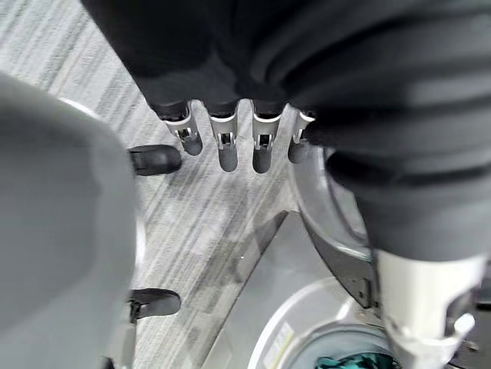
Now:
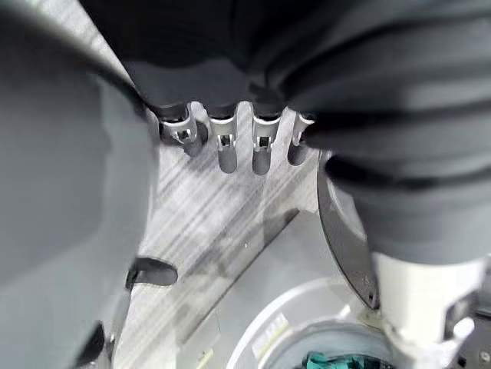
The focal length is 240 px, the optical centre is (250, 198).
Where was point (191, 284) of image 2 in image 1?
[196, 306]
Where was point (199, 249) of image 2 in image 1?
[197, 269]
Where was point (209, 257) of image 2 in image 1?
[208, 275]
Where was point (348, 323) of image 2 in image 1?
[348, 323]
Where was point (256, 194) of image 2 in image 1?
[242, 205]
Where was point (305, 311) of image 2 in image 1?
[307, 317]
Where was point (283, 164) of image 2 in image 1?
hidden
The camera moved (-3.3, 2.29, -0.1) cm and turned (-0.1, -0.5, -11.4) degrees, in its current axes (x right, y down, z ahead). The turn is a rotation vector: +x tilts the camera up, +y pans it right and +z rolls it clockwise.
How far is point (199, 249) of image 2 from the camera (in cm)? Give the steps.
In image 1: (197, 269)
Lens distortion: small
With the camera's turn undone = (197, 269) rotated by (0.1, 0.5, 11.4) degrees = (186, 257)
Parallax in x = 186 − 199 = -13 px
Pixels from centre = 186 − 250 = -64 px
Depth = (focal length × move right − pixels from centre × move ahead) ÷ parallax = (240 × (-3.3) − (-64) × (-0.1)) ÷ (-13) = (-792 − 6.4) ÷ (-13) = -798.4 ÷ (-13) = 61.4 cm
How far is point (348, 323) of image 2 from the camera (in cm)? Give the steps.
In image 1: (348, 323)
Lens distortion: small
With the camera's turn undone = (348, 323) rotated by (0.1, 0.5, 11.4) degrees = (324, 340)
Parallax in x = 324 − 348 = -24 px
Pixels from centre = 324 − 250 = 74 px
Depth = (focal length × move right − pixels from centre × move ahead) ÷ parallax = (240 × (-3.3) − 74 × (-0.1)) ÷ (-24) = (-792 − (-7.4)) ÷ (-24) = -784.6 ÷ (-24) = 32.7 cm
